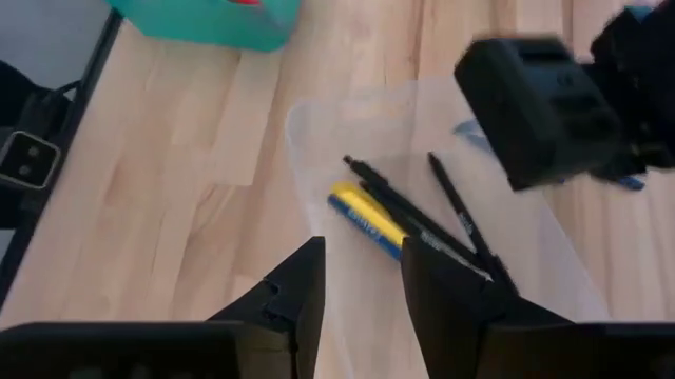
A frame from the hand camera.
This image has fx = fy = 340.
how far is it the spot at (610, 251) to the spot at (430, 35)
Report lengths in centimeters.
About 25.3cm apart.
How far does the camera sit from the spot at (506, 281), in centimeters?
I'd say 26.6cm.
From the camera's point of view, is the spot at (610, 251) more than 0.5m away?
no
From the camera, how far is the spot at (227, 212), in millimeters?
About 305mm from the camera.
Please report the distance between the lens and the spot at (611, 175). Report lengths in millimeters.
Looks like 140mm.
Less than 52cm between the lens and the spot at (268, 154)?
yes
